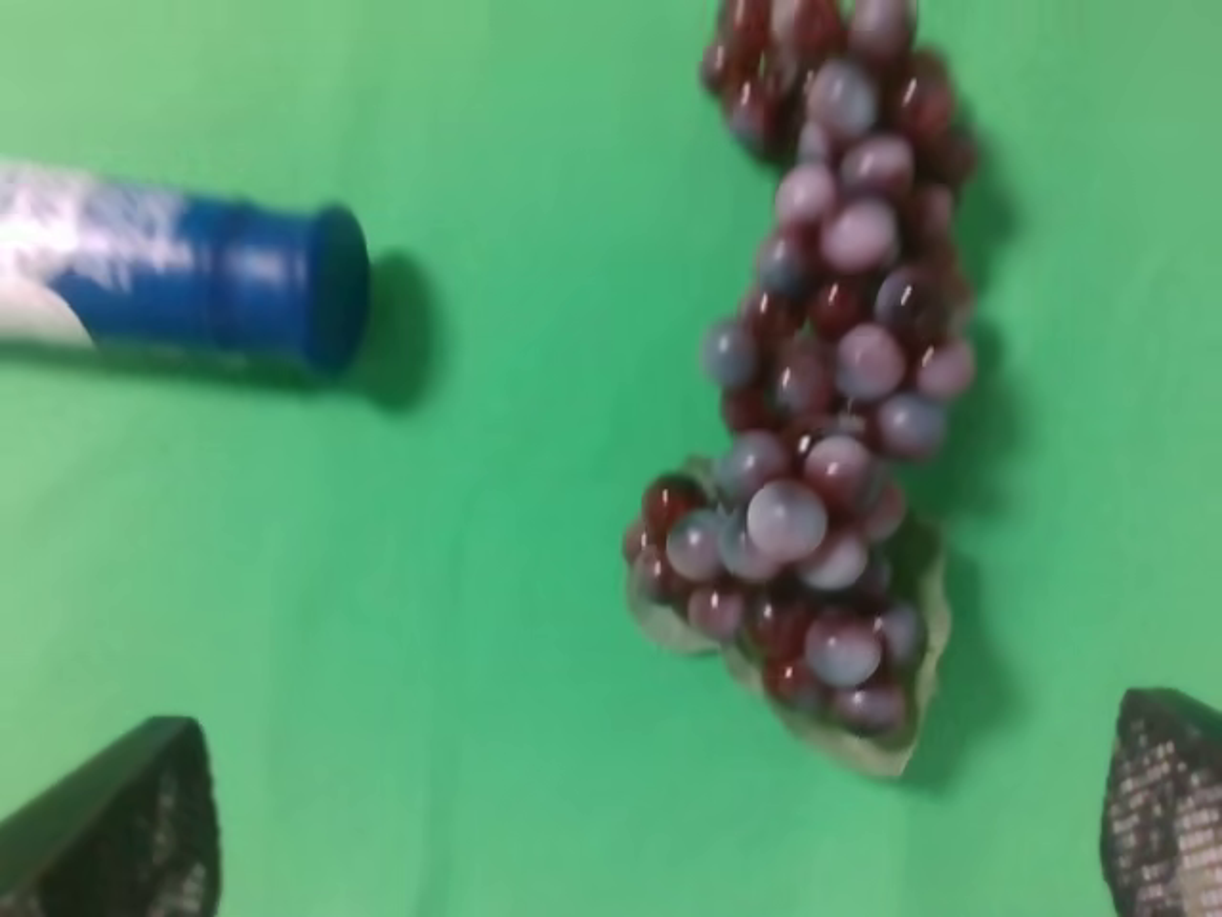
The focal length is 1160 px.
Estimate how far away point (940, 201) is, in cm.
33.2
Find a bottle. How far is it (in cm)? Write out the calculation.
Location: (107, 262)
Edges: (172, 349), (189, 195)
Size in the image = √((189 - 172)² + (349 - 195)²) = 155 px
True size ≈ 4.5 cm
Distance = focal length × true size / size in the image = 1160 × 4.5 / 155 = 33.7 cm
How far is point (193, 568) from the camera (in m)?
0.371
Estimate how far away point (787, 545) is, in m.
0.279
